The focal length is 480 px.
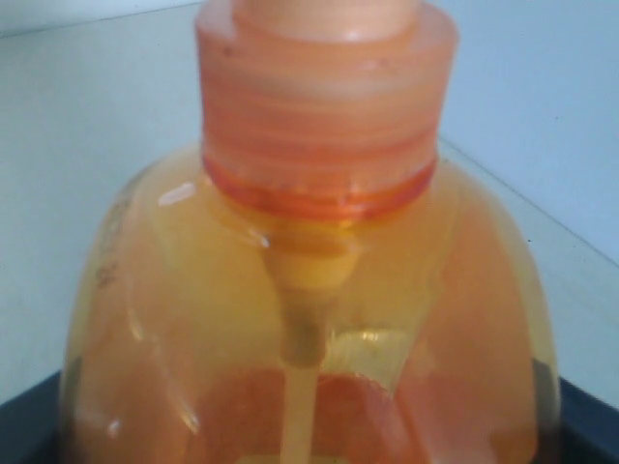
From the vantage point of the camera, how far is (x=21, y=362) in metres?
0.272

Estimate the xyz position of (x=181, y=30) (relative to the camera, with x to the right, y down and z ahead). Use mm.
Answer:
(-154, -219, 583)

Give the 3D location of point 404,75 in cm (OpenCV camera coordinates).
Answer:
(8.6, -12.1, 43.0)

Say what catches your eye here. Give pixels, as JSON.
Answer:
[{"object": "bottle", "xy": [309, 310]}]

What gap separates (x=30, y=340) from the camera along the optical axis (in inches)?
11.10

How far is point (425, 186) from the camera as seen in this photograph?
0.415m

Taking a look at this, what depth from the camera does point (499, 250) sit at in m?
0.365

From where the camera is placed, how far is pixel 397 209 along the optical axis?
1.267 feet

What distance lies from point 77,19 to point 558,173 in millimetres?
538

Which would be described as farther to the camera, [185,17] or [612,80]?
[185,17]

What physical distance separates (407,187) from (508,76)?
117 millimetres

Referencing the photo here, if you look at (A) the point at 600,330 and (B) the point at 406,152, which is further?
(B) the point at 406,152

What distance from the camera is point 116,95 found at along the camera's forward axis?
47.0cm

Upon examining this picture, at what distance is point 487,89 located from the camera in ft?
1.324

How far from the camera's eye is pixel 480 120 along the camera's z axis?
421 mm

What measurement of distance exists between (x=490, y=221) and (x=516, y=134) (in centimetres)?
7.7

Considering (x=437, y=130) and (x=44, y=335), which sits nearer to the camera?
(x=44, y=335)

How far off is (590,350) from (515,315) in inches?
2.00
